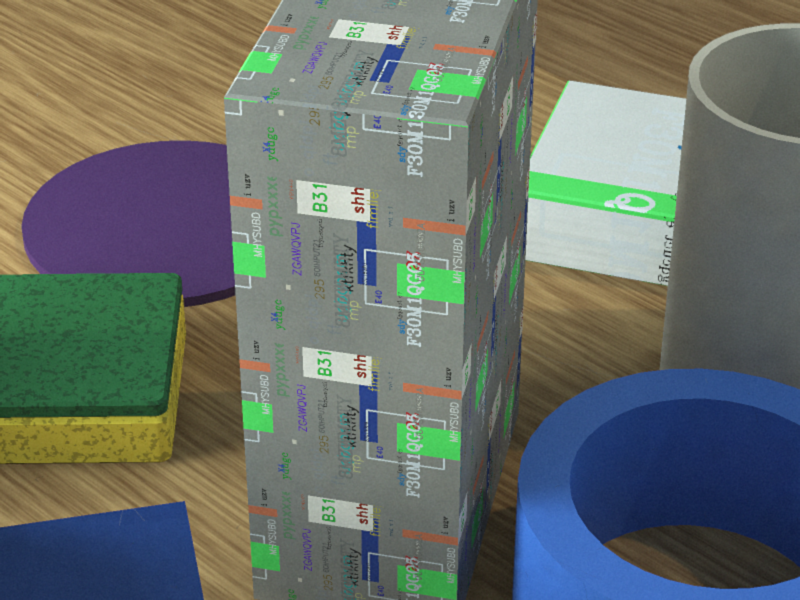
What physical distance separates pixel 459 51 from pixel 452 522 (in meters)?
0.128

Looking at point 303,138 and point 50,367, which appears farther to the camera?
point 50,367

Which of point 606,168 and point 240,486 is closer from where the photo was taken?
point 240,486

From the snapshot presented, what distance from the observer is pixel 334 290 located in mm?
487

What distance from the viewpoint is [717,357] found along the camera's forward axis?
603 millimetres

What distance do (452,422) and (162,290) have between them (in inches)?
6.47

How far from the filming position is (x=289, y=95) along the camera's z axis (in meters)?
0.460

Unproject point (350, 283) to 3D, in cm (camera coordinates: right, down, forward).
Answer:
(-1.2, -0.4, 48.4)

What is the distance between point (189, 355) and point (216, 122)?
0.489ft

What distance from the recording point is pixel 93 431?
59.5cm

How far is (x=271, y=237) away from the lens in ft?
1.580

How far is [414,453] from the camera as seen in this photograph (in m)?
0.512

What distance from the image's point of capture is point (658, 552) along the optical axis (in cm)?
57.3

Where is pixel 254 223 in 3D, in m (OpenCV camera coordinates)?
(-0.035, -0.019, 0.480)

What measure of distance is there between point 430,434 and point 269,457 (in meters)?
0.047

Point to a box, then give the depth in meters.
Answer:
[606,183], 0.680 meters

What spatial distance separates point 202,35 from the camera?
0.827 metres

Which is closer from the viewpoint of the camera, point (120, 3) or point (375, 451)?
point (375, 451)
